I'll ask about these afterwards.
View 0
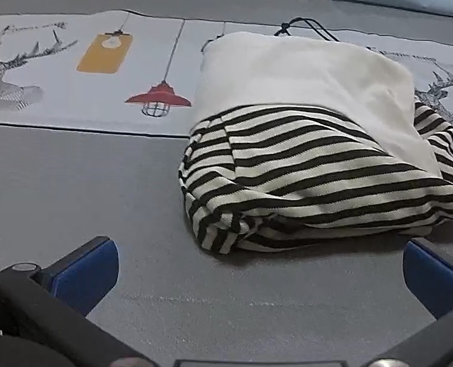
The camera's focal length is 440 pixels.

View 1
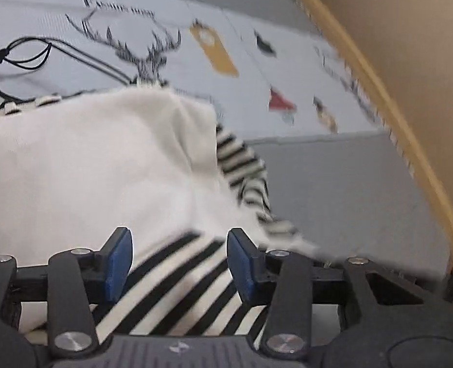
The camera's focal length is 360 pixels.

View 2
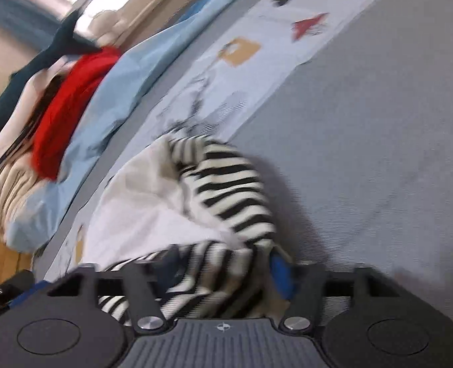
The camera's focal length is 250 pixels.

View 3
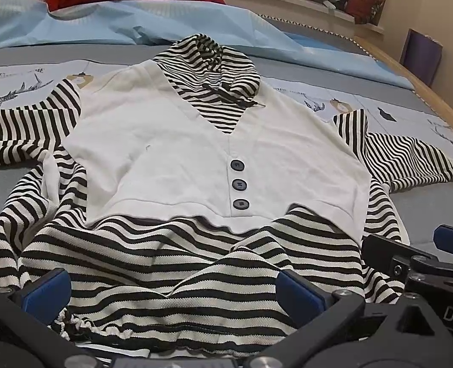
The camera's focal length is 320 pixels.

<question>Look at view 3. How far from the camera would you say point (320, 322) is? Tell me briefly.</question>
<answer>Roughly 3.1in.</answer>
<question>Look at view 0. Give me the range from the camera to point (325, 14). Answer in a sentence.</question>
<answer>I'd say 29.8in.</answer>
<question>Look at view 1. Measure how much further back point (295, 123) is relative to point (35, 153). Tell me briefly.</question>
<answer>15.0in farther.</answer>
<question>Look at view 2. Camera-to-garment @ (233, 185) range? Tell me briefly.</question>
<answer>7.6in.</answer>
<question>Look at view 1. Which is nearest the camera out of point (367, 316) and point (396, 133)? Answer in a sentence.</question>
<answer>Point (367, 316) is closest.</answer>
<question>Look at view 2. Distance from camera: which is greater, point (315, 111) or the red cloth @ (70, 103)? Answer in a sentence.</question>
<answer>The red cloth @ (70, 103) is further away.</answer>
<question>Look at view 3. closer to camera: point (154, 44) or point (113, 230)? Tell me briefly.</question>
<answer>point (113, 230)</answer>
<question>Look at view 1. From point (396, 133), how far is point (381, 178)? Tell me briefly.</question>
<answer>approx 10.4in</answer>
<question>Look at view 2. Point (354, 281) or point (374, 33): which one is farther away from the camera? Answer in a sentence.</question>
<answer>Point (374, 33), it's more distant.</answer>
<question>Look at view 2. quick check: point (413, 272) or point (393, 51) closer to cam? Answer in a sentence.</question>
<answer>I'd say point (413, 272).</answer>
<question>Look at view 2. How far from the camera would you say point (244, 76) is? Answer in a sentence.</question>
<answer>The depth is 14.3in.</answer>
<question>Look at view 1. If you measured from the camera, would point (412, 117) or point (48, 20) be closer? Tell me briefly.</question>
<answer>point (48, 20)</answer>
